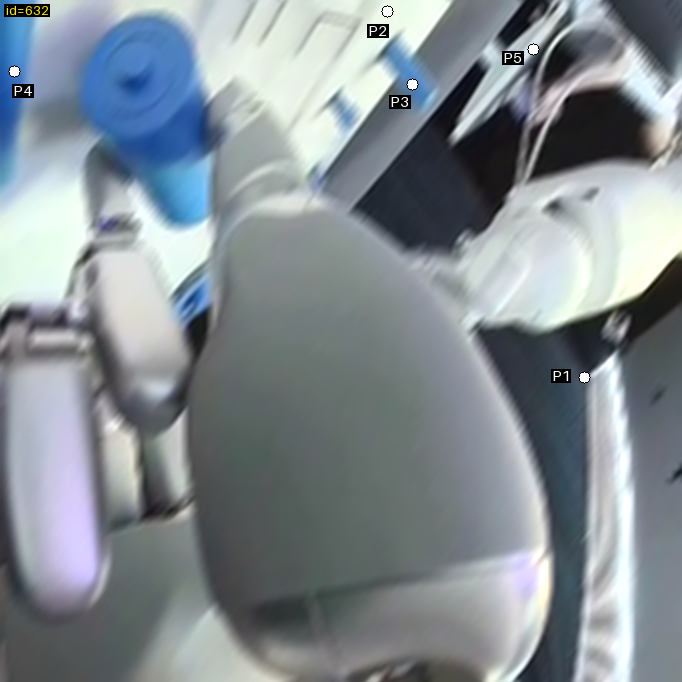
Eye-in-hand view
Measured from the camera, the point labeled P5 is 139.9 cm away.
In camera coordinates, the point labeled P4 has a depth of 6.4 cm.
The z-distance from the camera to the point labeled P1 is 278.6 cm.
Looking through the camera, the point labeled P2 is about 22.8 cm away.
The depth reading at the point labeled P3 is 25.9 cm.
